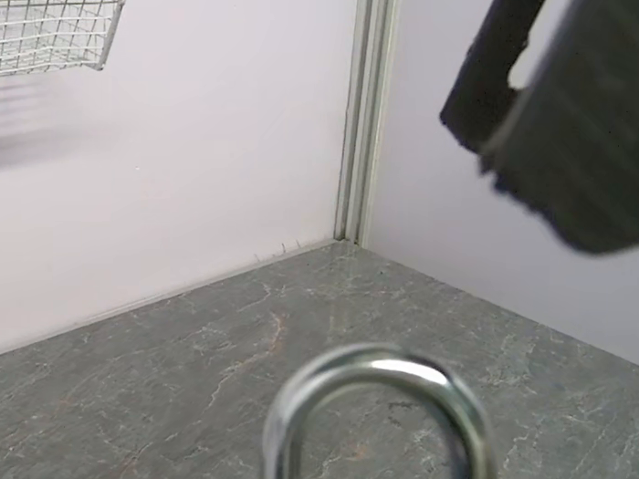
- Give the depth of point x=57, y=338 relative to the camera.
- 0.588m
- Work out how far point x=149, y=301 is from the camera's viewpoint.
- 0.709m
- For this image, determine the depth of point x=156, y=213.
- 0.698m
